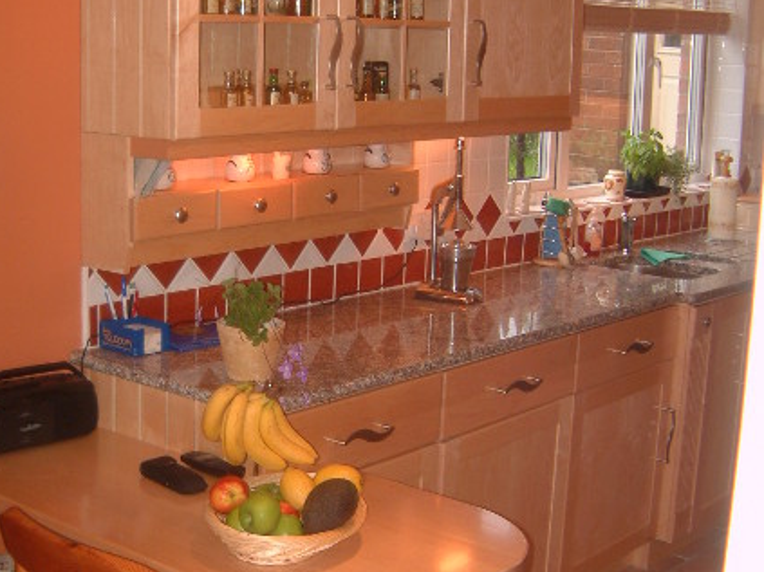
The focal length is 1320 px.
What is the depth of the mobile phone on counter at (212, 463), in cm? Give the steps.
Edge pixels: (185, 452), (242, 476)
True size: about 13.3 cm
Size in pixels = sqrt((242 - 185)^2 + (476 - 452)^2) = 62 px
Distance = focal length * true size / size in pixels = 1320 * 13.3 / 62 = 283.2 cm
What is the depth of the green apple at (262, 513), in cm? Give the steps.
Edge pixels: (264, 485), (264, 536)
True size: about 8.8 cm
Size in pixels = 536 - 485 = 51 px
Distance = focal length * true size / size in pixels = 1320 * 8.8 / 51 = 227.8 cm
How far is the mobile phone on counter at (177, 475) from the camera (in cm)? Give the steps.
Edge pixels: (142, 461), (206, 490)
True size: about 14.5 cm
Size in pixels = sqrt((206 - 142)^2 + (490 - 461)^2) = 70 px
Distance = focal length * true size / size in pixels = 1320 * 14.5 / 70 = 273.4 cm
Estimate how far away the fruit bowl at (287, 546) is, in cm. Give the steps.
Edge pixels: (209, 526), (366, 516)
True size: about 27.2 cm
Size in pixels = sqrt((366 - 209)^2 + (526 - 516)^2) = 157 px
Distance = focal length * true size / size in pixels = 1320 * 27.2 / 157 = 228.7 cm
